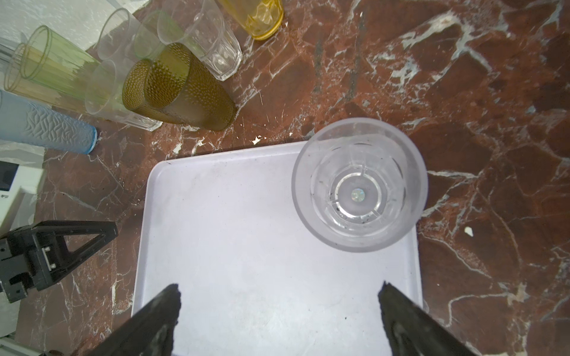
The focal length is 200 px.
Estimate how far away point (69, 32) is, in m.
0.564
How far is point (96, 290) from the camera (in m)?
0.382
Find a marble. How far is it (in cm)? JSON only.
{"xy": [458, 71], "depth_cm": 19.7}
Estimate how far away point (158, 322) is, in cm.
7.7
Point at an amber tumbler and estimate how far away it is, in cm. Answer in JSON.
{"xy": [185, 92], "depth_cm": 22.1}
